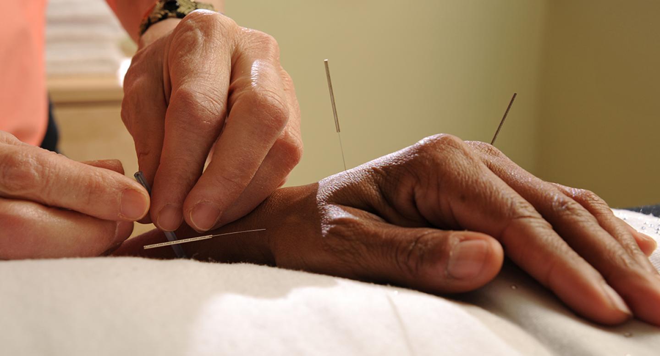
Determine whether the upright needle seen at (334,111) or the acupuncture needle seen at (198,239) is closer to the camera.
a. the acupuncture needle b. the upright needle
a.

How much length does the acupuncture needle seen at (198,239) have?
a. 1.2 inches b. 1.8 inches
b.

